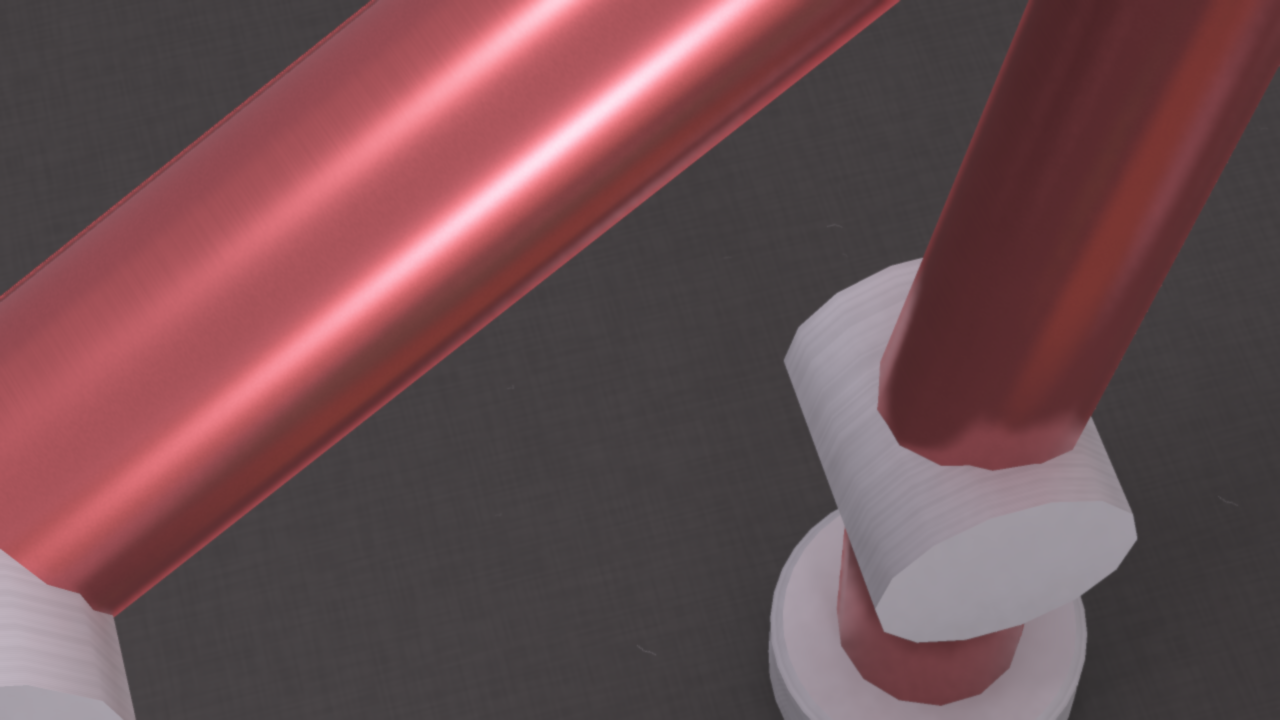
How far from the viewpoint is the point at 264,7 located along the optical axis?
3.743 feet

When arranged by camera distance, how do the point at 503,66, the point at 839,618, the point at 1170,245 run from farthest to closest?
the point at 839,618, the point at 1170,245, the point at 503,66

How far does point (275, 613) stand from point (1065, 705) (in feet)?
0.896

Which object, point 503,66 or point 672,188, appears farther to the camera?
point 672,188

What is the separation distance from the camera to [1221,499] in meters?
1.023

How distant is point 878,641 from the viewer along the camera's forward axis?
922 mm

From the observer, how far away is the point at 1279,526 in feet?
3.338

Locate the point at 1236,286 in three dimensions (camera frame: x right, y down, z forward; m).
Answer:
(0.220, -0.027, 1.068)

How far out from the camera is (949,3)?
1.137m

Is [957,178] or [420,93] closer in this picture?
[420,93]

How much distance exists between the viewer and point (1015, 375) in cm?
77.4

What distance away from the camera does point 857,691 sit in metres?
0.950

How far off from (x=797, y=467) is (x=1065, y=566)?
19.9 cm

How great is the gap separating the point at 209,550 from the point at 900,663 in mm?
255

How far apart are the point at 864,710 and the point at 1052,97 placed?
0.310 meters

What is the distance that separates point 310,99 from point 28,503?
90 millimetres

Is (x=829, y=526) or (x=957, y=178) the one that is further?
(x=829, y=526)

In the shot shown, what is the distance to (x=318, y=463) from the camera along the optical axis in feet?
3.400

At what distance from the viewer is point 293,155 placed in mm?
525

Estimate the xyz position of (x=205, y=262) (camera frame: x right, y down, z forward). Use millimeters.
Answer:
(-79, -18, 524)

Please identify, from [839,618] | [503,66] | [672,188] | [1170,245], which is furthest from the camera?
[672,188]

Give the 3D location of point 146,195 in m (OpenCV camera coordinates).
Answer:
(-0.092, -0.031, 0.539)

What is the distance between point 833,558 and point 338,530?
17.8cm
